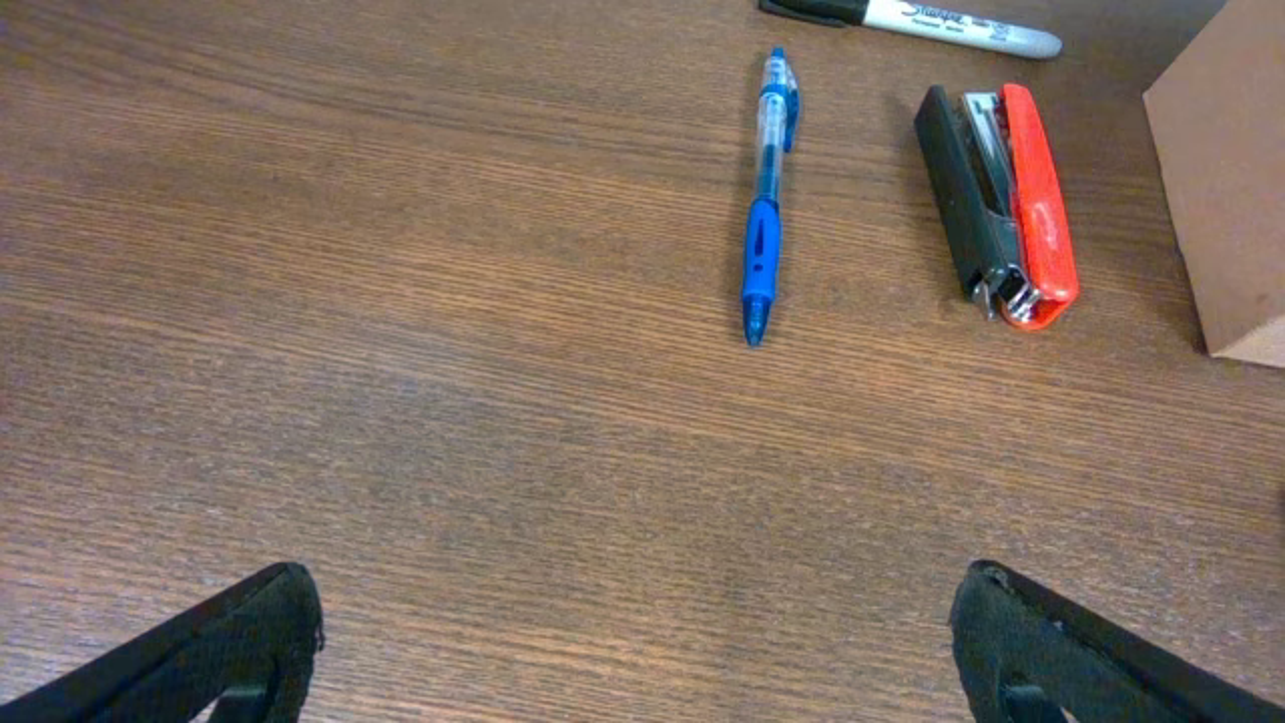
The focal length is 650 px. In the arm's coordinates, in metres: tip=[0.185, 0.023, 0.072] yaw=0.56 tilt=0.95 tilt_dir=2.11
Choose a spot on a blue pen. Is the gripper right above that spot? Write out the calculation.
Blue pen: pixel (778, 97)
Where the gripper would land: (626, 645)
Gap right in the picture ≈ 0.054 m
Gap up in the picture ≈ 0.199 m
Picture right, in the arm's axes = (cos(yaw), sin(yaw)) = (cos(0.56), sin(0.56)) = (0.847, 0.531)
Picture up, in the arm's axes = (-sin(yaw), cos(yaw)) = (-0.531, 0.847)
Move = gap right · picture right + gap up · picture up = 0.054 · (0.847, 0.531) + 0.199 · (-0.531, 0.847) = (-0.060, 0.197) m
Goal = tip + move = (0.185, 0.023) + (-0.060, 0.197) = (0.125, 0.220) m
Distance to move = √((-0.060)² + 0.197²) = 0.206 m
Lined up (within 0.02 m)? 0.206 ≥ 0.02, so no
